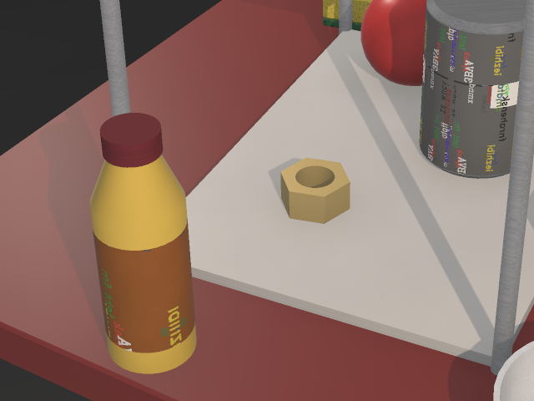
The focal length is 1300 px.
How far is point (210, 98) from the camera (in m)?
0.931
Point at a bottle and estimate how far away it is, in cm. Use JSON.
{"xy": [142, 249], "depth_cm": 64.8}
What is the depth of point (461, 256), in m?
0.760
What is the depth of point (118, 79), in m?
0.700
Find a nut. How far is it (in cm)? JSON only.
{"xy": [315, 190], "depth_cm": 78.4}
